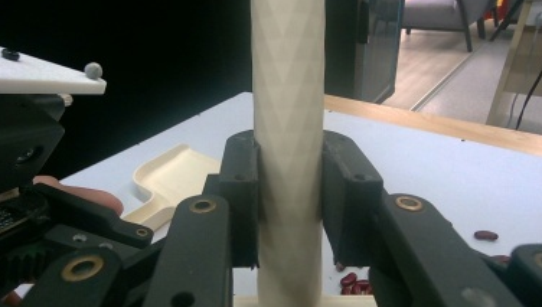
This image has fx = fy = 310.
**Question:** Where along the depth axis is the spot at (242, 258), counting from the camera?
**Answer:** The camera is 0.08 meters from the spot at (242, 258).

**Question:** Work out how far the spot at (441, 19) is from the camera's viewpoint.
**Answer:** Looks like 2.93 meters.

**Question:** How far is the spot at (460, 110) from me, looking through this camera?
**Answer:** About 1.96 meters.

